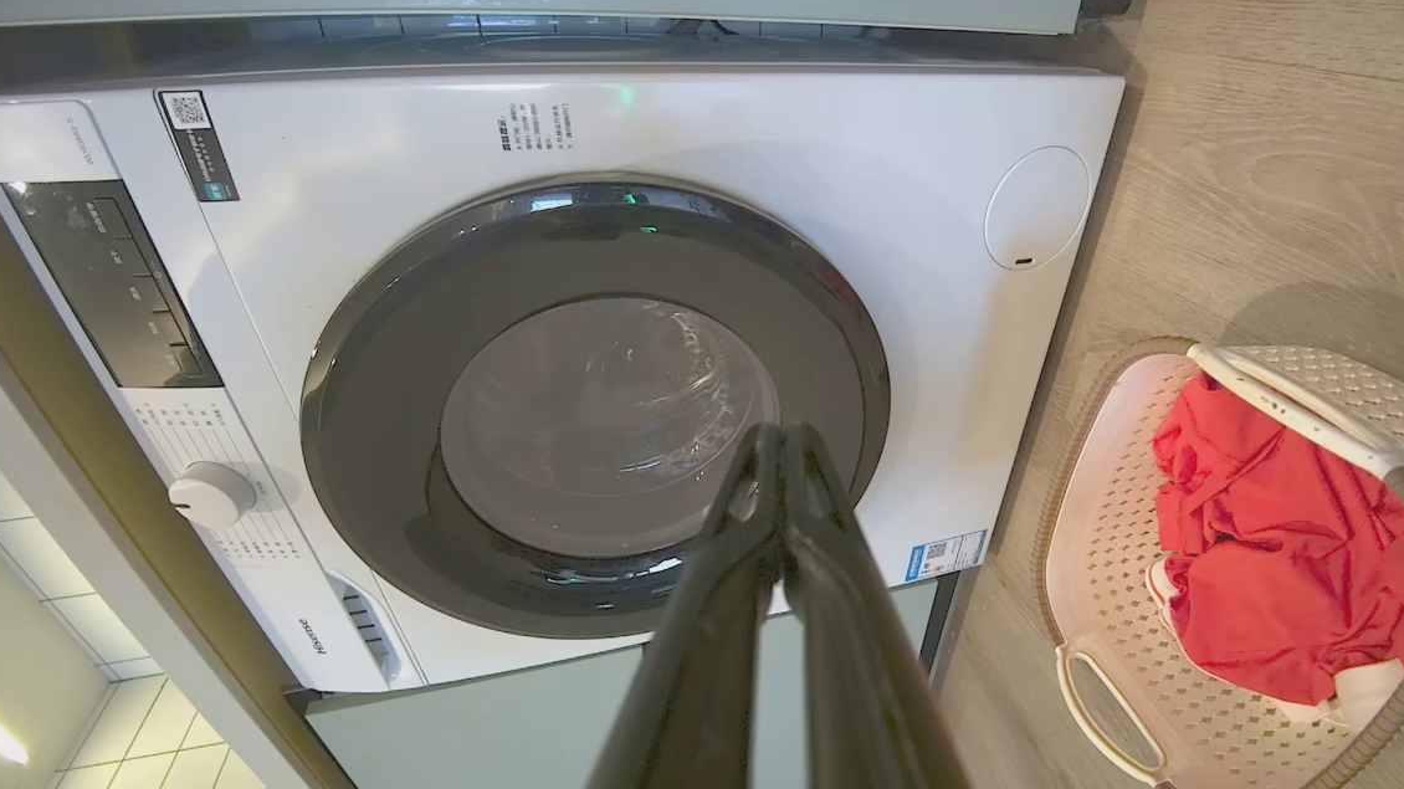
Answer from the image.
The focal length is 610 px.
If the robot kept only the left half of the image, would the white washing machine at pixel (x=450, y=271) still be visible?
yes
Would you be wrong to say the white washing machine at pixel (x=450, y=271) is in neither the centre nor the left of the picture?
yes
